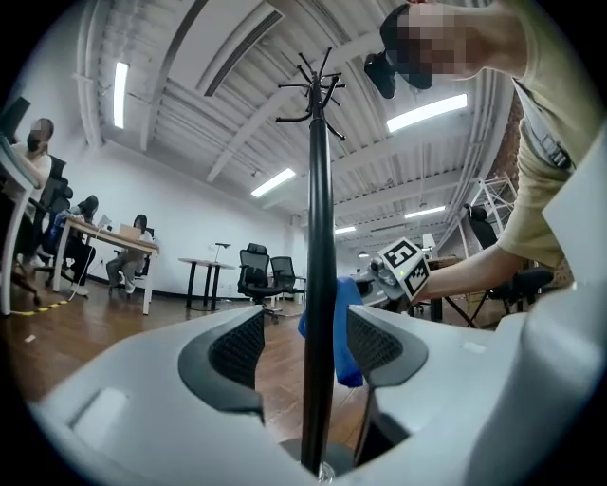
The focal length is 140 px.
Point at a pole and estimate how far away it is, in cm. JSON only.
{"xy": [321, 227], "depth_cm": 23.8}
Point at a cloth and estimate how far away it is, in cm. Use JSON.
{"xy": [348, 296], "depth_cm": 21.7}
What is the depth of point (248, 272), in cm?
201.4
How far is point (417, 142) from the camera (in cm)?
168.9
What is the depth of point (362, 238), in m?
5.597
